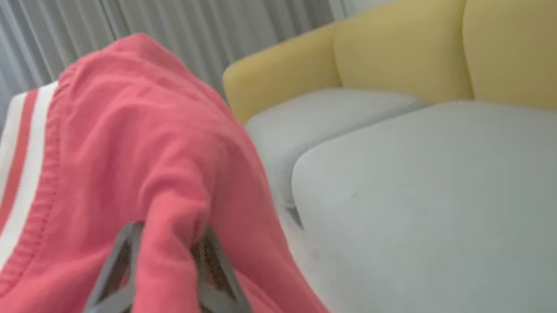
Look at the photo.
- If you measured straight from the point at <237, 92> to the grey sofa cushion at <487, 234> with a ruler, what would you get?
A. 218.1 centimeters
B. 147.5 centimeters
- A
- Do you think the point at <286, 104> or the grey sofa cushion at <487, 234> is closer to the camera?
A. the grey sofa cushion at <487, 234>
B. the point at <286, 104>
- A
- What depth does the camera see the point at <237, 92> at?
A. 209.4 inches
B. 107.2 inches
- B
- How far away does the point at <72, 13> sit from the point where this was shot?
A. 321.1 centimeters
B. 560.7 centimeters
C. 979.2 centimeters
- A
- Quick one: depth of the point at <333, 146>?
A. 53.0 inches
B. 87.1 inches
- A
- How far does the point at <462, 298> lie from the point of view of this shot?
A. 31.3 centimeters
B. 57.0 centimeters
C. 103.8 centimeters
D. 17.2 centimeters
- B
